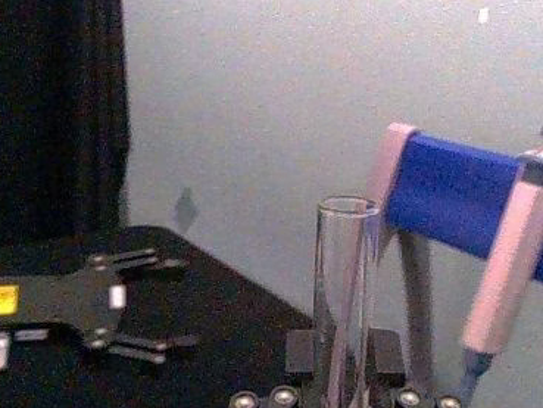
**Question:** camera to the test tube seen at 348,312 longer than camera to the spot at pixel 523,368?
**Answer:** No

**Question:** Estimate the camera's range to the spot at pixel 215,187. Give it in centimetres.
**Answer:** The depth is 84.5 centimetres.

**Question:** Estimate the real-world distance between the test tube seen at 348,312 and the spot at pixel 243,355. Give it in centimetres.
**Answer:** 50.0 centimetres

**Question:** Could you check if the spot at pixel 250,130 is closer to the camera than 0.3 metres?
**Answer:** No

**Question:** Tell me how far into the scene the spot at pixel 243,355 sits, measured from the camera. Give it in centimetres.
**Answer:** Maybe 62.2 centimetres.

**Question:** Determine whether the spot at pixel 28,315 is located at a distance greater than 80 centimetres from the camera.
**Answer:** No

